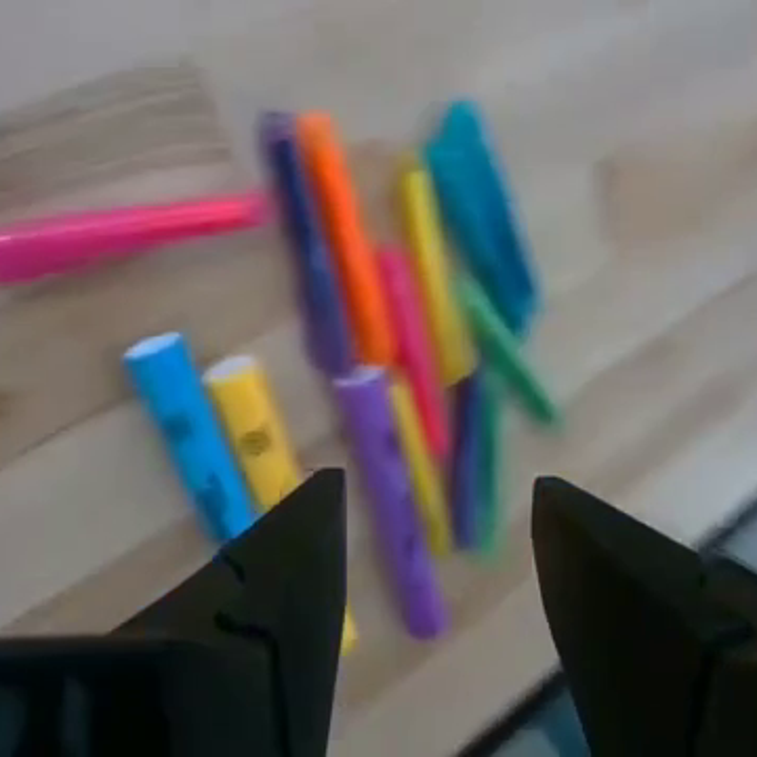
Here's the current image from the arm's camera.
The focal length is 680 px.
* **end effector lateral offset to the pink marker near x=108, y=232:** 3.4 in to the left.
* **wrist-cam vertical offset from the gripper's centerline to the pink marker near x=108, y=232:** 1.2 in up.
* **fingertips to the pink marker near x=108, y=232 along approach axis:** 3.7 in.
